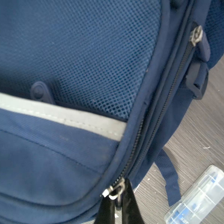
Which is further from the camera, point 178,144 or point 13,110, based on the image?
point 178,144

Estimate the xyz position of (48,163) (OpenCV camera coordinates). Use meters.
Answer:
(-0.039, 0.030, 0.080)

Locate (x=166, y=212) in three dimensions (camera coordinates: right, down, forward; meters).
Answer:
(0.096, 0.165, 0.213)

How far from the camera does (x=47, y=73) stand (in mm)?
83

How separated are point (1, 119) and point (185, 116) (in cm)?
21.9

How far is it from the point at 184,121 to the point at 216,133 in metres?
0.061

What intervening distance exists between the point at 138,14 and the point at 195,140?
0.676 ft

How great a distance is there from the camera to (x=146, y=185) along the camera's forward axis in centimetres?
20.7

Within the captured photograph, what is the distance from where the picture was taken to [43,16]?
84 millimetres

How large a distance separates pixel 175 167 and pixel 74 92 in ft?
0.681

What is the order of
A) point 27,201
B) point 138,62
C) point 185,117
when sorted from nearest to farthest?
point 138,62 < point 27,201 < point 185,117

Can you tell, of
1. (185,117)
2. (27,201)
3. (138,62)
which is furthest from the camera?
(185,117)

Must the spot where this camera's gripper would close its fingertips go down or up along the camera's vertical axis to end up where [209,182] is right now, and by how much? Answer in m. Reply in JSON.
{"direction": "down", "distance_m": 0.059}

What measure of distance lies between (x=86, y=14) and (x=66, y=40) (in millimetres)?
18

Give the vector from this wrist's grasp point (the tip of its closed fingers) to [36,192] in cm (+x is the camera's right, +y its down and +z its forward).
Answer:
(-5.3, -0.3, -1.2)

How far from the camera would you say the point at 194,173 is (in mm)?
207

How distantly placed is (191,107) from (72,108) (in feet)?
0.632

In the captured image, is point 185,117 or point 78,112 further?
point 185,117

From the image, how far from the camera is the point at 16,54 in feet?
0.296

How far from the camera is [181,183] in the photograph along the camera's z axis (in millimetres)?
208

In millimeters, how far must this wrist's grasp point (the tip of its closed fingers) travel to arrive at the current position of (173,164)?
151

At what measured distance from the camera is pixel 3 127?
8.5cm

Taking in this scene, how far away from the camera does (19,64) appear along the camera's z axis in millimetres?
89

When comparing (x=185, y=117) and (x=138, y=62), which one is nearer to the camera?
(x=138, y=62)

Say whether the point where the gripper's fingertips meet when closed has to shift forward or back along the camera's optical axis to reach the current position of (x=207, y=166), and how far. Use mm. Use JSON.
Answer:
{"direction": "forward", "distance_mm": 111}

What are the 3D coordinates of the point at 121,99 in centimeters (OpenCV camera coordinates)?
(0.5, -0.6, 6.8)

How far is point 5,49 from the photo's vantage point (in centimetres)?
9.3
